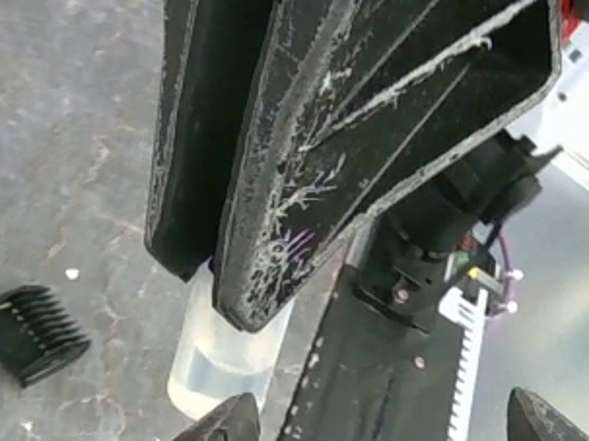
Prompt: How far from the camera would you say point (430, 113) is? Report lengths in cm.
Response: 14.8 cm

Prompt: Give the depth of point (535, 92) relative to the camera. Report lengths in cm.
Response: 14.5 cm

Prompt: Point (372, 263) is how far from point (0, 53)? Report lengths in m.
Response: 0.289 m

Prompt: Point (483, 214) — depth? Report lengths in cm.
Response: 56.7 cm

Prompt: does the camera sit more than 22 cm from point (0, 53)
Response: yes

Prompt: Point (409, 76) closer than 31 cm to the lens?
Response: yes

